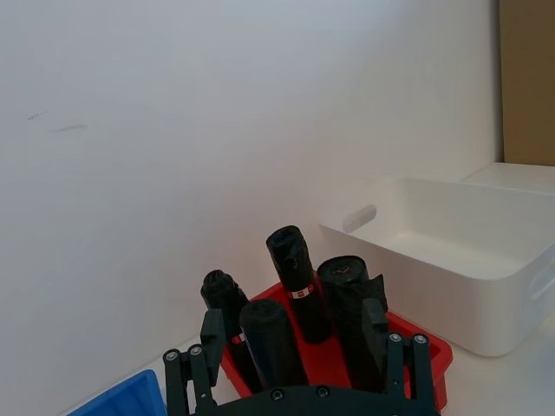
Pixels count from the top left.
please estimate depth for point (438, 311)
Roughly 383 mm from the viewpoint.
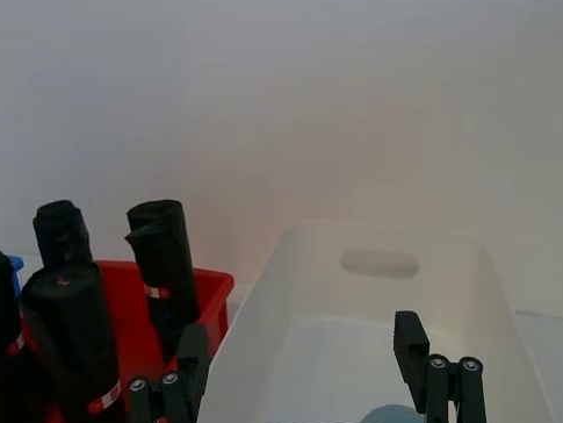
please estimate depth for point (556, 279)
Roughly 489 mm from the viewpoint.
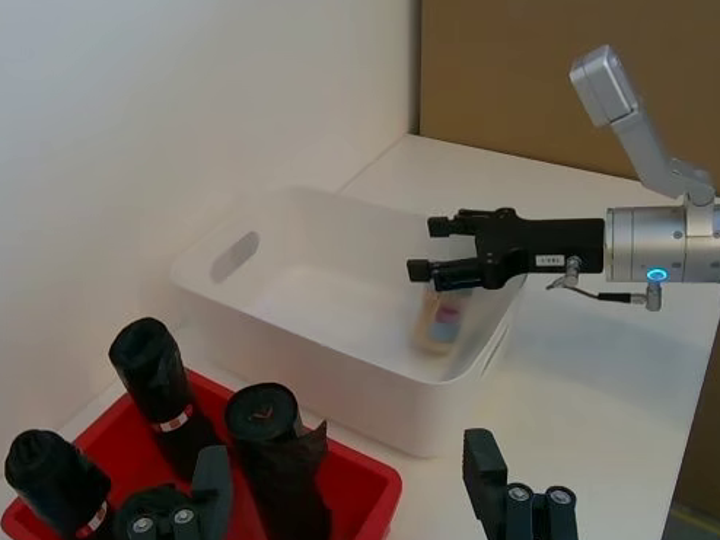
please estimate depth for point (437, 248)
Roughly 589 mm from the viewpoint.
